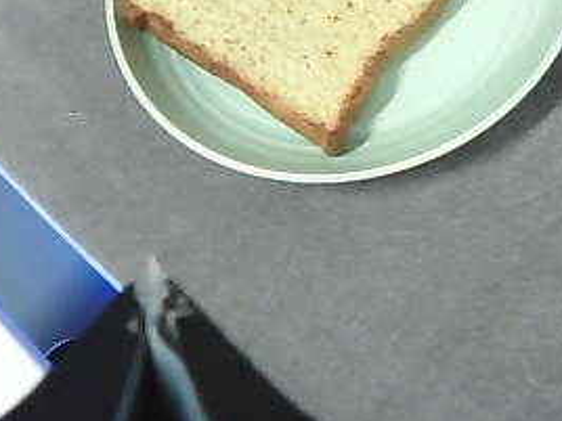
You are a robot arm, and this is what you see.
The distance from the camera to the spot at [313, 394] is 37.4 cm.
The spot at [122, 233] appears at a camera distance of 40.5 cm.
Of the spot at [122, 329] and the spot at [256, 338], the one nearer the lens is the spot at [122, 329].
The spot at [319, 285] sits 38.4 cm from the camera.
The image puts the spot at [560, 124] at a depth of 38.6 cm.
From the viewpoint of this photo, the spot at [556, 409] is 35.8 cm away.
The vector from the spot at [313, 394] to the spot at [256, 338] has a length of 3.0 cm.
